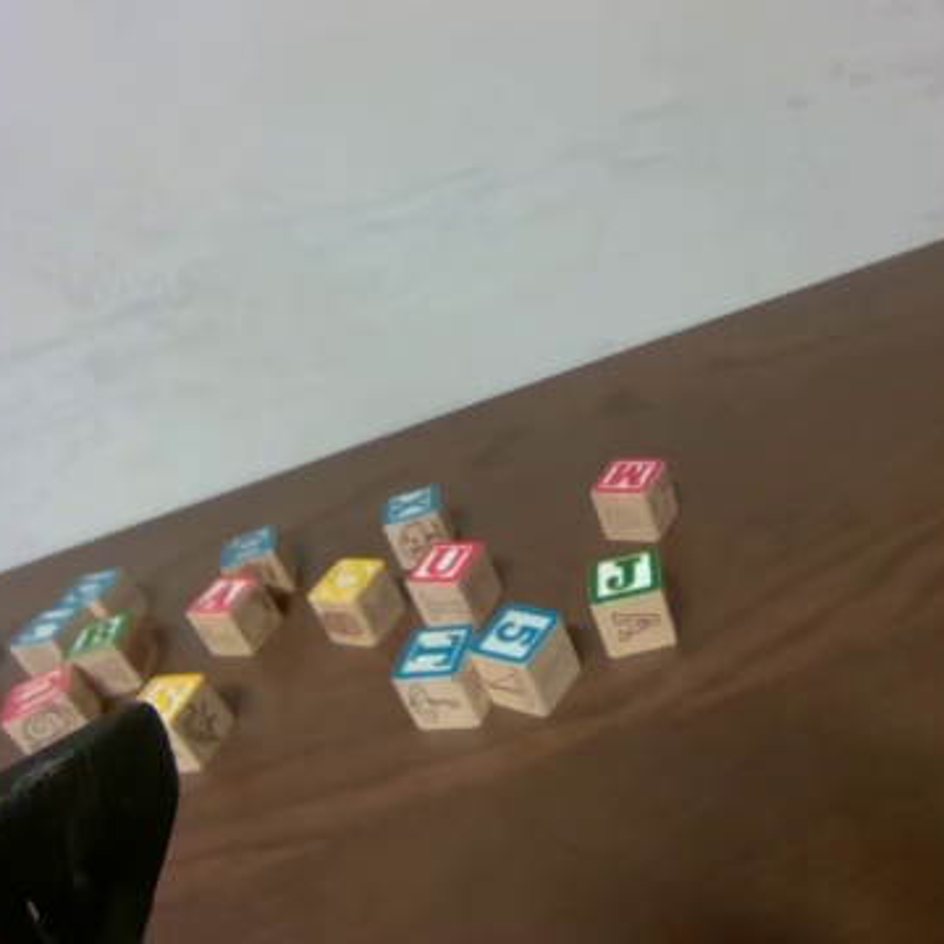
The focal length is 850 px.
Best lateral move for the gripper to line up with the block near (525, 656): left.
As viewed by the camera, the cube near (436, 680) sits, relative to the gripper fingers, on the left.
